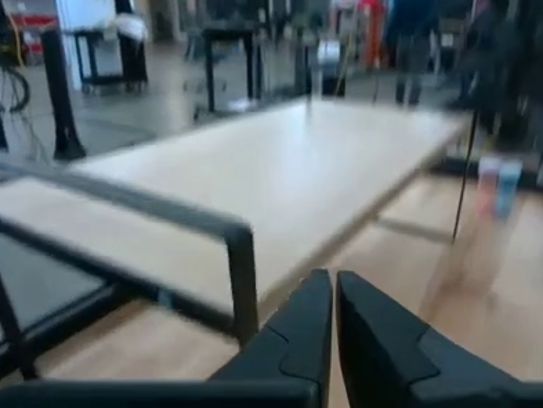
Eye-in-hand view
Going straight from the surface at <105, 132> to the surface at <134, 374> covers 3250 mm.
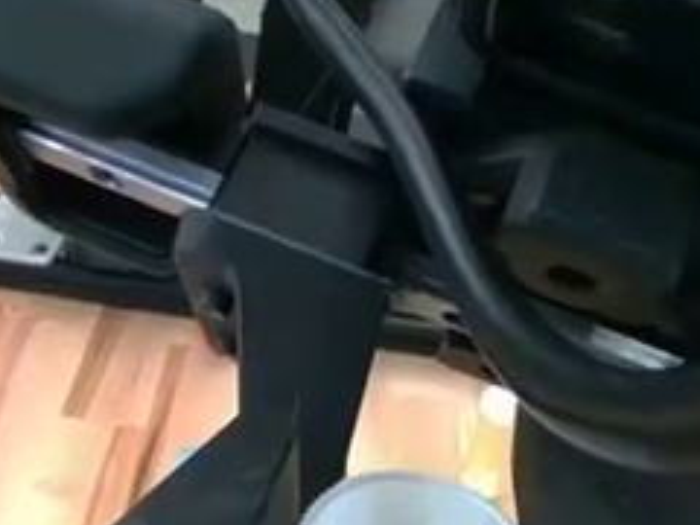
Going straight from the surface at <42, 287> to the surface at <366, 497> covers 481 mm.
